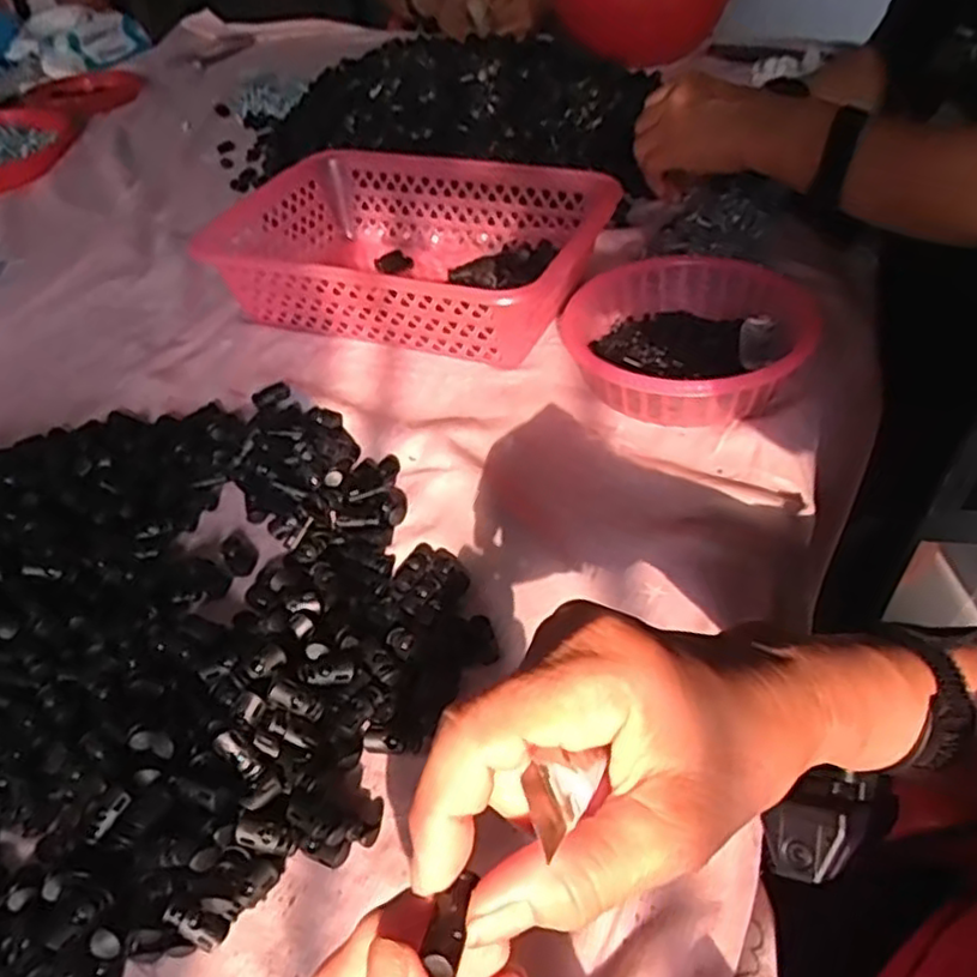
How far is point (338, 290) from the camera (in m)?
0.62
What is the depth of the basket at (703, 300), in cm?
55.5
